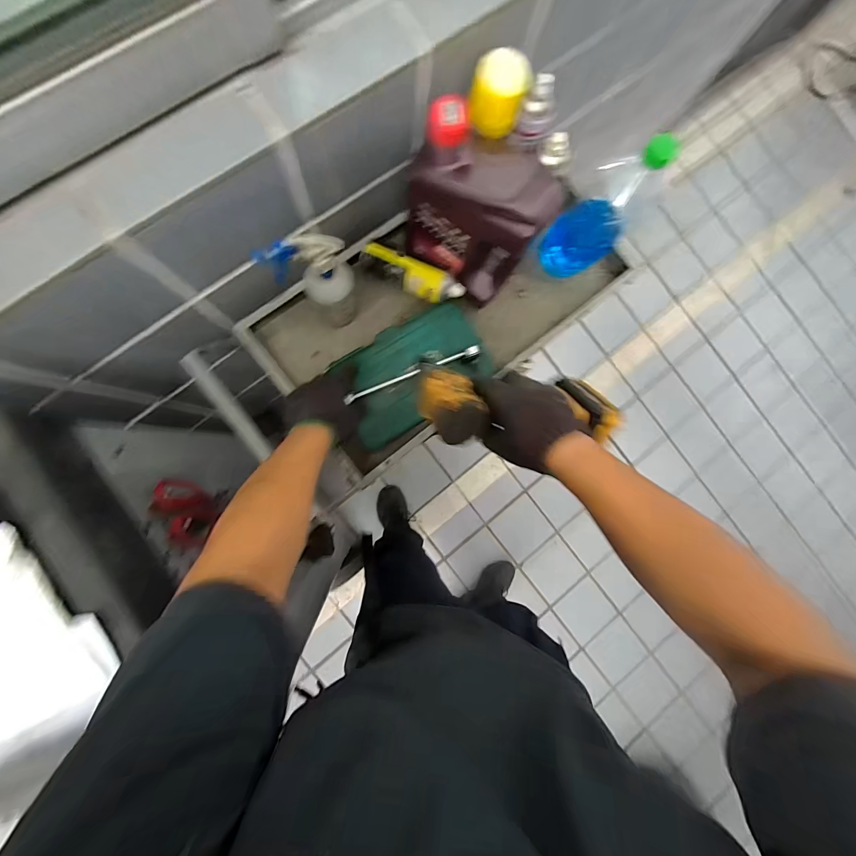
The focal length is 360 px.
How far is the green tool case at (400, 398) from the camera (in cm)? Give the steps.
Opposite edges: (357, 437), (489, 356)
True span: about 28.1 cm
Span in the image = sqrt((489 - 357)^2 + (437 - 356)^2) = 155 px
Distance = focal length * true span / span in the image = 360 * 28.1 / 155 = 65.3 cm
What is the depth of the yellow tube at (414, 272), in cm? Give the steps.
Opposite edges: (362, 252), (463, 295)
True span: about 19.1 cm
Span in the image = sqrt((463 - 362)^2 + (295 - 252)^2) = 110 px
Distance = focal length * true span / span in the image = 360 * 19.1 / 110 = 62.5 cm
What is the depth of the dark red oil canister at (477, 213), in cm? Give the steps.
Opposite edges: (430, 105), (563, 211)
True span: about 26.2 cm
Span in the image = sqrt((563 - 430)^2 + (211 - 105)^2) = 170 px
Distance = focal length * true span / span in the image = 360 * 26.2 / 170 = 55.5 cm
